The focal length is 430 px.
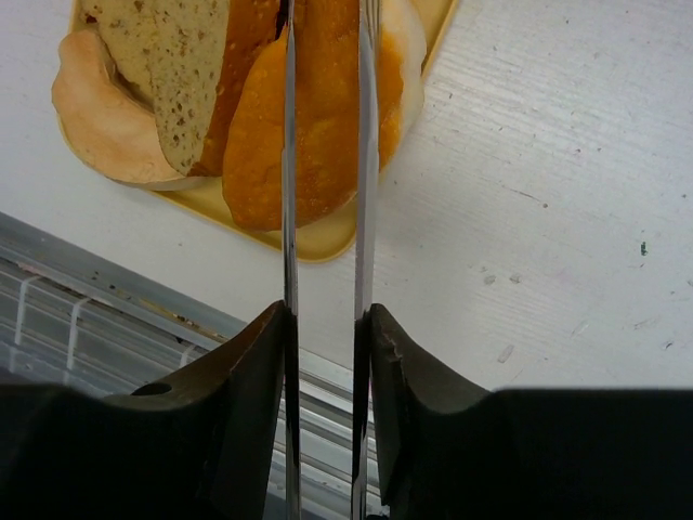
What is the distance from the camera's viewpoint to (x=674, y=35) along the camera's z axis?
21.8 cm

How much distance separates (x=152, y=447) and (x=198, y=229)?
270mm

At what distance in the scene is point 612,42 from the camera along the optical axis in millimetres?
224

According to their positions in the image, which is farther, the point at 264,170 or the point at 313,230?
the point at 313,230

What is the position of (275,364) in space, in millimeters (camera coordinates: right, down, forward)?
(-19, 27, 116)

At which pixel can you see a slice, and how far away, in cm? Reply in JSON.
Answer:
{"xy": [173, 65], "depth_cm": 20.5}

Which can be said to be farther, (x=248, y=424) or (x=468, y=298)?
(x=468, y=298)

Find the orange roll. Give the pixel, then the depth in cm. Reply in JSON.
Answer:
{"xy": [319, 118], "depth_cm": 17.3}

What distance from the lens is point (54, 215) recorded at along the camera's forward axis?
1.059 feet

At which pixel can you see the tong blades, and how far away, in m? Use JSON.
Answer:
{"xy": [287, 163], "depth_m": 0.184}

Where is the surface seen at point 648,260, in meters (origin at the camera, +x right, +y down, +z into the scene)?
(0.178, -0.003, 0.248)

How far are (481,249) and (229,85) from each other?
0.173 metres

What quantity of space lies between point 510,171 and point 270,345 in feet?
0.651

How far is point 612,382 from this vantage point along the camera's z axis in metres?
0.271

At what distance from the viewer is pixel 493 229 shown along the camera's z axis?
261 millimetres

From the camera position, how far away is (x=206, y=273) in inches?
12.20

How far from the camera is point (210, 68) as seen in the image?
0.619ft

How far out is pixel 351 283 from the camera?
289 millimetres

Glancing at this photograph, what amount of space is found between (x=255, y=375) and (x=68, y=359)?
350 mm

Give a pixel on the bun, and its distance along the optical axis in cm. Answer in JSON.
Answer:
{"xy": [97, 118], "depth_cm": 24.6}

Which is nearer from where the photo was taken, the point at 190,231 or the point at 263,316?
the point at 263,316
